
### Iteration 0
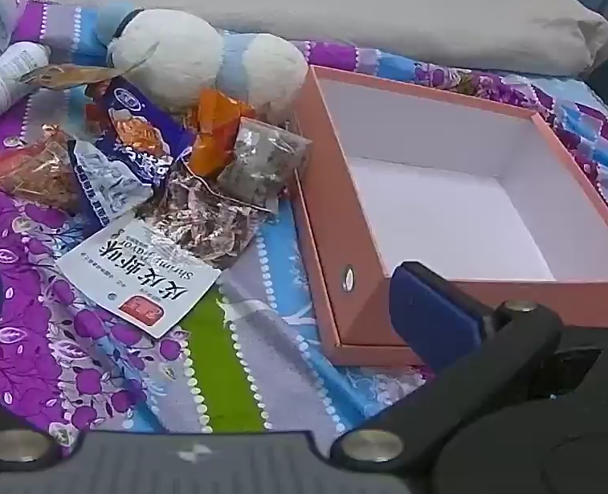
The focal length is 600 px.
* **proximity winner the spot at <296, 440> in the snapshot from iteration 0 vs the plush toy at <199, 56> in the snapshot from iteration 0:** the spot at <296, 440> in the snapshot from iteration 0

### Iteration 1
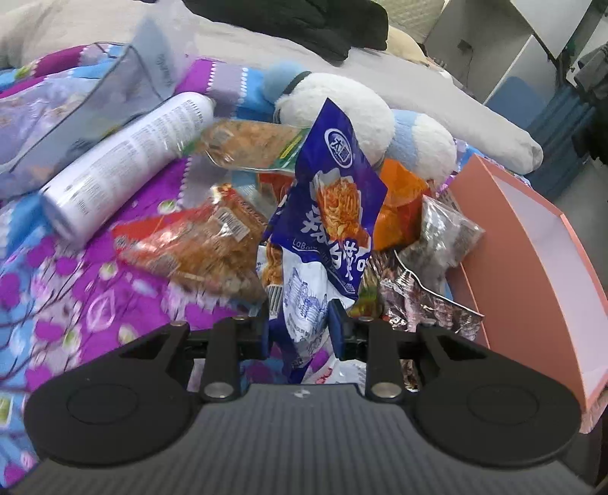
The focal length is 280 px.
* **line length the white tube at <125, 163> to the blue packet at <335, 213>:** 0.17 m
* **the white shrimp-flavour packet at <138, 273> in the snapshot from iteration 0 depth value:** 0.53 m

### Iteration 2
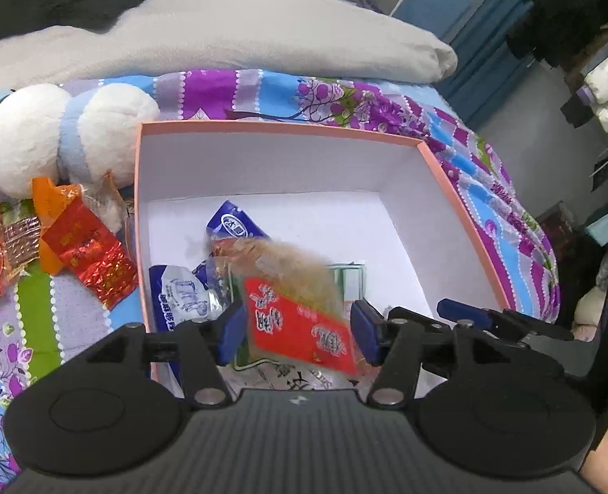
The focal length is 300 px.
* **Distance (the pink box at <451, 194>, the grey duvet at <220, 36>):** 0.44 m

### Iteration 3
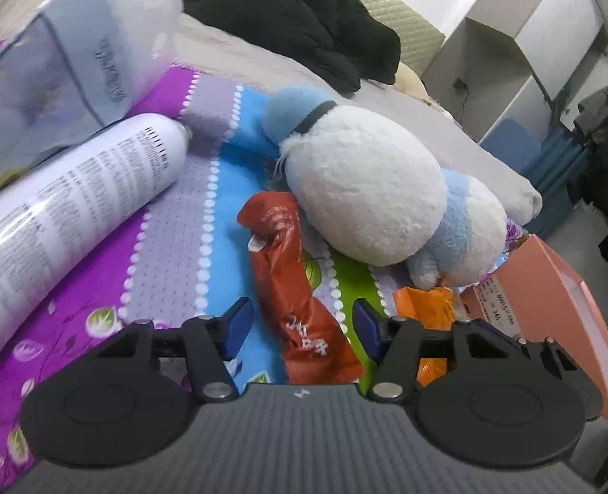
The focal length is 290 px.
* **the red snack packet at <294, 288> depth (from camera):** 0.17 m
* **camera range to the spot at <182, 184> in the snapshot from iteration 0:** 0.60 m

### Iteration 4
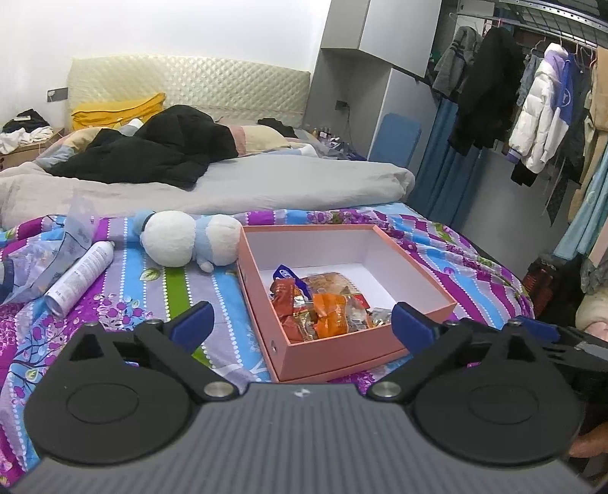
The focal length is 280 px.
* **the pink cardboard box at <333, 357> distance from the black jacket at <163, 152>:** 0.83 m
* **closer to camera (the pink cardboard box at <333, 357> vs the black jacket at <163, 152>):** the pink cardboard box
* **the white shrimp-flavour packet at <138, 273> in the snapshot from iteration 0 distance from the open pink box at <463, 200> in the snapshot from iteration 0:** 0.45 m
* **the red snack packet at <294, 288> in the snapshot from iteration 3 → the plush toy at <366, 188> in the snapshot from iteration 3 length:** 0.08 m
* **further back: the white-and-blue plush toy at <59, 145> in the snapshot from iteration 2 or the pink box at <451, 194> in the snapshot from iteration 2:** the pink box
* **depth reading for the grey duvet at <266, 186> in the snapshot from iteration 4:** 0.92 m
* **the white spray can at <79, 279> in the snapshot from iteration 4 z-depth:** 0.43 m
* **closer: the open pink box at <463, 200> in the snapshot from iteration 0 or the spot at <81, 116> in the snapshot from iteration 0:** the spot at <81, 116> in the snapshot from iteration 0
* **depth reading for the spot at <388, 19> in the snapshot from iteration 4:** 1.55 m
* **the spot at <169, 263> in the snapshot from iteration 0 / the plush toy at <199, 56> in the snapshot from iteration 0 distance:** 0.26 m
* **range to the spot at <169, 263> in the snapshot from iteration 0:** 0.54 m
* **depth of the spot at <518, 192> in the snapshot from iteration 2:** 1.87 m
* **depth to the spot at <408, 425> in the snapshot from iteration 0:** 0.07 m
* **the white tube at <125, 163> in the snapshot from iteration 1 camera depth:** 0.19 m
